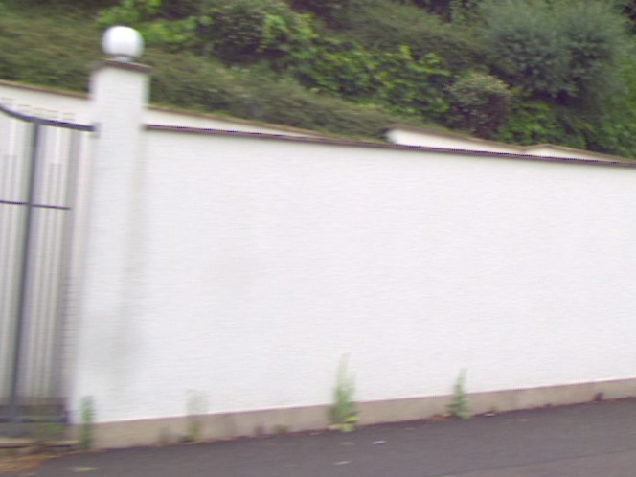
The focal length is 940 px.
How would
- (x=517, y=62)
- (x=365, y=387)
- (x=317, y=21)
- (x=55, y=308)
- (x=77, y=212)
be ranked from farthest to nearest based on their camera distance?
(x=517, y=62), (x=317, y=21), (x=55, y=308), (x=365, y=387), (x=77, y=212)

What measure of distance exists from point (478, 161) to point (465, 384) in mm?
1963

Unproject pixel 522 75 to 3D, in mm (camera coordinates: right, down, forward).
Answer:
(2938, -2237, 13295)

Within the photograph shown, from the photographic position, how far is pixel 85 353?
6947 mm

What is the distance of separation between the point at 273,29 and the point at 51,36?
10.6 ft

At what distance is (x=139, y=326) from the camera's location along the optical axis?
7.12 meters

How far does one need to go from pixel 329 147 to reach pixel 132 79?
171 cm

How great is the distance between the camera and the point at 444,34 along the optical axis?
13267 mm

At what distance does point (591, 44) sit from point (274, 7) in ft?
15.5

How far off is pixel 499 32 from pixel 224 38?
4.15 meters

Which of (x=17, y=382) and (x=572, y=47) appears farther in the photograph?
(x=572, y=47)

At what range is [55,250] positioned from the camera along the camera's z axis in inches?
274

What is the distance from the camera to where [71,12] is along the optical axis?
35.8 feet

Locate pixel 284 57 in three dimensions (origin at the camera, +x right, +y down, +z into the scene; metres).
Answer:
(-0.38, -2.12, 11.55)

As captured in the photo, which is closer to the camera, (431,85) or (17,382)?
(17,382)

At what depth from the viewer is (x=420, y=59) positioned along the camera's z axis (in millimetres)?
13058

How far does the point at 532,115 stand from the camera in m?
13.1

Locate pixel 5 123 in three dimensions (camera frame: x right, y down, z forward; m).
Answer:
(-2.68, -0.96, 8.31)

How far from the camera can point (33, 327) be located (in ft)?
27.7

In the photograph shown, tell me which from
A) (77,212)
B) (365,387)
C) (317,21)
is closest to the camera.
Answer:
(77,212)

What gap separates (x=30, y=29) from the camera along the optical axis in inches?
351

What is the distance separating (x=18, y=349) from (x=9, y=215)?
1113mm

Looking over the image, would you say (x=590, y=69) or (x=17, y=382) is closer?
(x=17, y=382)
